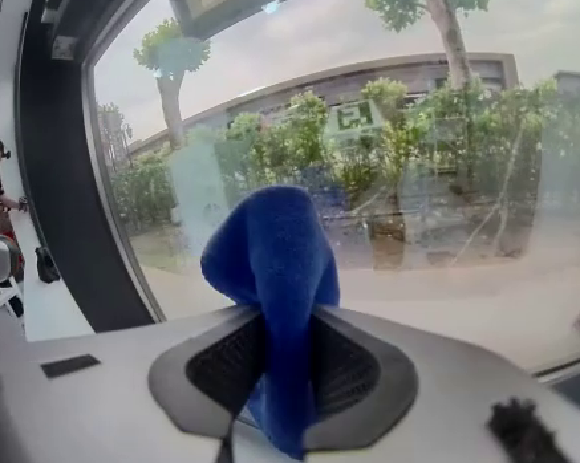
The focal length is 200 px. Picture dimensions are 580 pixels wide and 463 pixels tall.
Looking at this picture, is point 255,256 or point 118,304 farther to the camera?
point 118,304

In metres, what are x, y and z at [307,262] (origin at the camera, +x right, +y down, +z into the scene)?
(0.008, 0.015, 0.099)

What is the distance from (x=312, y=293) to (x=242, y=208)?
5.7 centimetres

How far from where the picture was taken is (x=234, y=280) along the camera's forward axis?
113mm

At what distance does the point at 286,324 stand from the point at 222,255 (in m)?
0.051

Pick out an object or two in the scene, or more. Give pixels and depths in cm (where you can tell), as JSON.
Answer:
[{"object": "cloth", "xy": [275, 262], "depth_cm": 9.8}, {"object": "glass", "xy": [461, 169]}]

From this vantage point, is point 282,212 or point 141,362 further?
point 282,212

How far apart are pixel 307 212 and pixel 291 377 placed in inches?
3.38

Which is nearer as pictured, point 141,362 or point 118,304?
point 141,362

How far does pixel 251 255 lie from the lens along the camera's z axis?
10.5 centimetres

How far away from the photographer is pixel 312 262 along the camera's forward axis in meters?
0.100

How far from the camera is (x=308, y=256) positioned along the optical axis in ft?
0.328

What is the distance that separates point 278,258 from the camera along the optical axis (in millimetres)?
98

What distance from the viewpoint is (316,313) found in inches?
3.64

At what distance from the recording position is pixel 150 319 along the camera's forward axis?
39.6 cm

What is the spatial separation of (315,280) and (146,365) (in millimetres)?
77

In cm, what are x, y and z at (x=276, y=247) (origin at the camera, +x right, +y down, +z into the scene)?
(-0.7, 0.8, 9.9)

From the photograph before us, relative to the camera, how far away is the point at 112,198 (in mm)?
304
